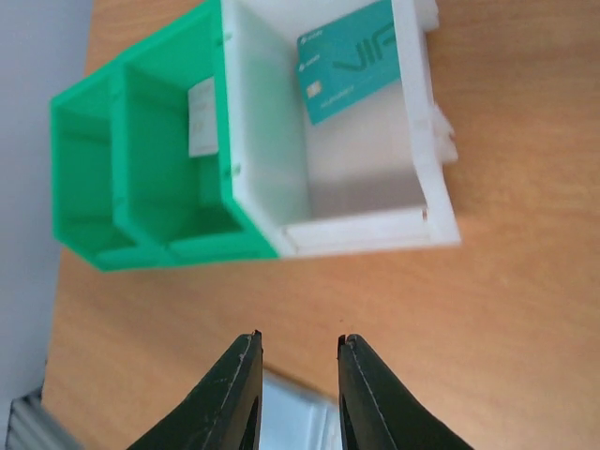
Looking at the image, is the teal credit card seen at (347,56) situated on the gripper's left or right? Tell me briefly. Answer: From what I can see, right.
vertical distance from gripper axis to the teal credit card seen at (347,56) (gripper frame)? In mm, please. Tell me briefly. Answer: Estimate: 64 mm up.
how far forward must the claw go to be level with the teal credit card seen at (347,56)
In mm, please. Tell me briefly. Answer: Estimated 213 mm.
